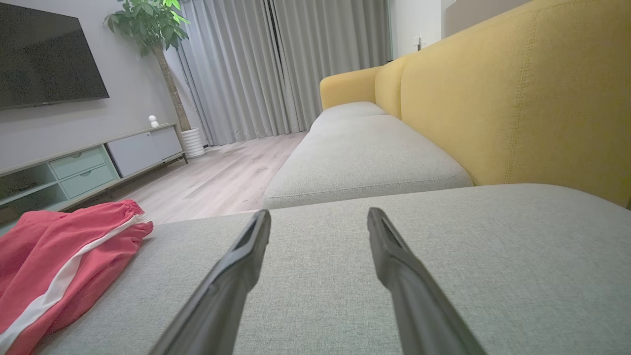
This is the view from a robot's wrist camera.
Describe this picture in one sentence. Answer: Two open gripper fingers reach over a grey-seated sofa with a yellow back in a living room, with a red and white piece of fabric lying to the left and a potted plant, grey curtains and a low cabinet beyond.
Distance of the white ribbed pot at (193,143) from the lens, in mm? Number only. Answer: 3153
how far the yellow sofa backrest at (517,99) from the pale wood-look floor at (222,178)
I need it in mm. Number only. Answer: 2040
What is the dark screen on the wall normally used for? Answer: It is normally used for watching shows, films and other video.
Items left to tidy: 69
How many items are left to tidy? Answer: 69 items
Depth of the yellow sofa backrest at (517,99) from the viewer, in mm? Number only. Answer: 468
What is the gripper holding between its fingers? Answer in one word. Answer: Nothing
